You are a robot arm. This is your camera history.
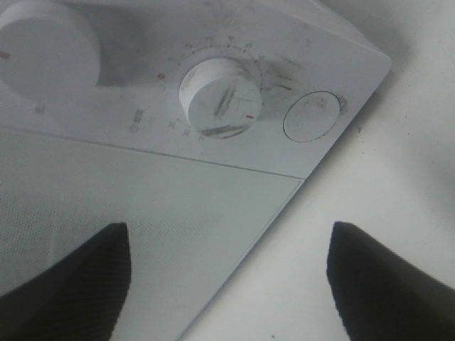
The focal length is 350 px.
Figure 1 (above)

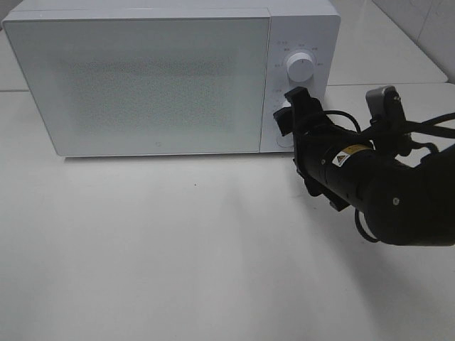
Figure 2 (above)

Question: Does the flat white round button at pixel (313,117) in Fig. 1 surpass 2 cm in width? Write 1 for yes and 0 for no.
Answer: 1

